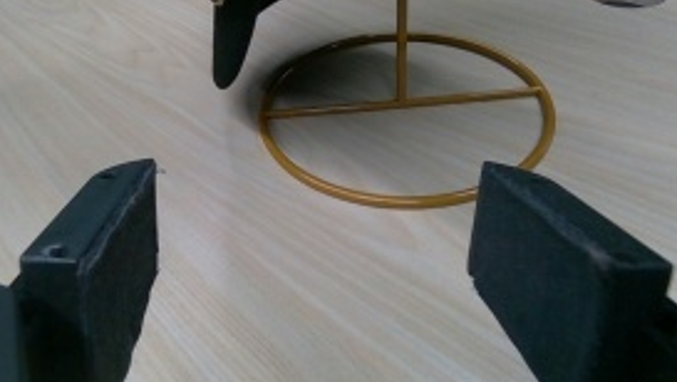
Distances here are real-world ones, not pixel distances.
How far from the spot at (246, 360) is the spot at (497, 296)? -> 13.0 cm
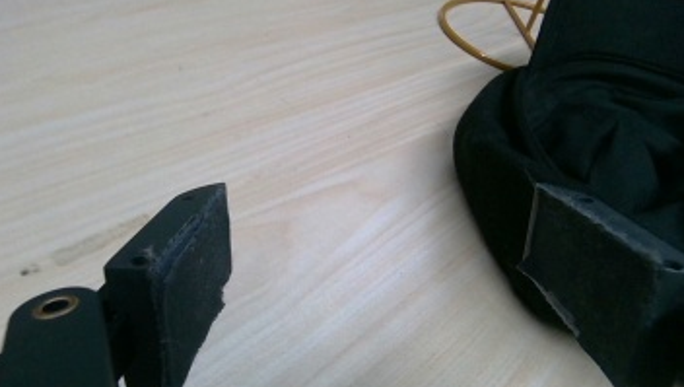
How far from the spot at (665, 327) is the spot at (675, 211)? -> 18.6 cm
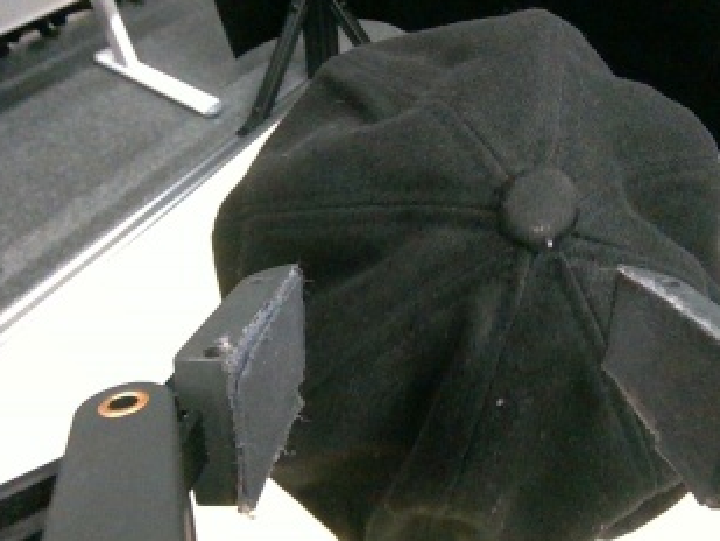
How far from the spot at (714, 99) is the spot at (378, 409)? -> 130.8 cm
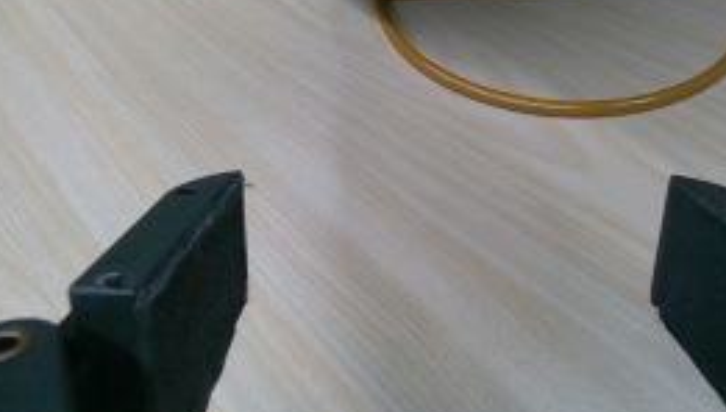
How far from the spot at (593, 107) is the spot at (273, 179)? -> 11.5 cm
